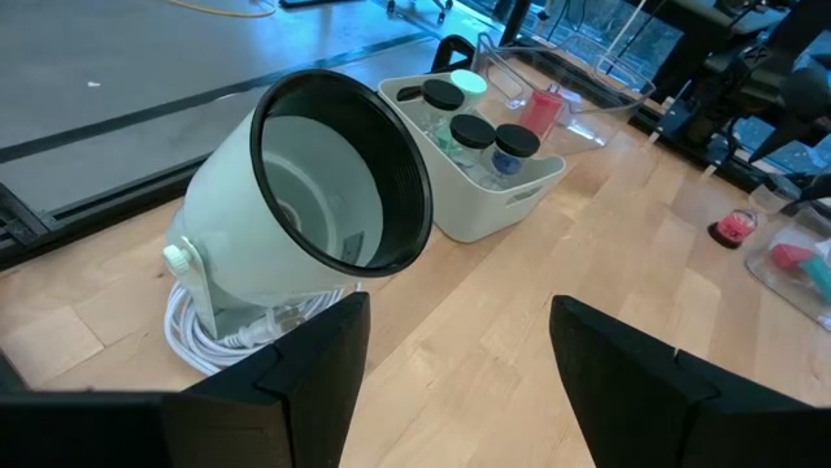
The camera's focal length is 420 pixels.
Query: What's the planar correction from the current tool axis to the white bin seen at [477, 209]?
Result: right: 4.3 centimeters; down: 5.5 centimeters
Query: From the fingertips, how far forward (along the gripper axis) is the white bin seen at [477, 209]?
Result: 28.7 centimeters
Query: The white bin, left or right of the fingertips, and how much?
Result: right: 4.3 centimeters
